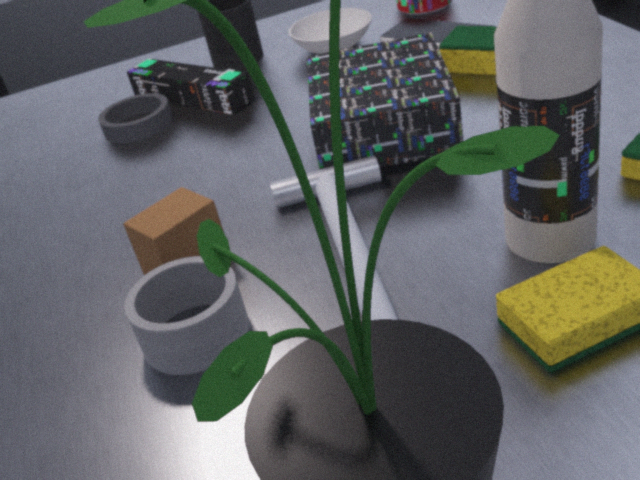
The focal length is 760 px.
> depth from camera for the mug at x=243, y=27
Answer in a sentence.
From where the picture was taken, the mug at x=243, y=27 is about 107.6 centimetres away.
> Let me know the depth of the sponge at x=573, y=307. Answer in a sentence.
The distance from the camera to the sponge at x=573, y=307 comes out to 54.1 centimetres.
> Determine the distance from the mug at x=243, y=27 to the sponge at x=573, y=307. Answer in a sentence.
The vector from the mug at x=243, y=27 to the sponge at x=573, y=307 has a length of 70.2 centimetres.
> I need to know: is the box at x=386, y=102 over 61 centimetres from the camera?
Yep
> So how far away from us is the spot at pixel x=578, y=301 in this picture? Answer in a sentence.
In this image, the depth of the spot at pixel x=578, y=301 is roughly 54.4 centimetres.
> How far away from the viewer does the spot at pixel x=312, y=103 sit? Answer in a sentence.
The spot at pixel x=312, y=103 lies at roughly 81.5 centimetres from the camera.
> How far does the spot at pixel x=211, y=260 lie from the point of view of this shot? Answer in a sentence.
The distance between the lens and the spot at pixel x=211, y=260 is 40.3 centimetres.
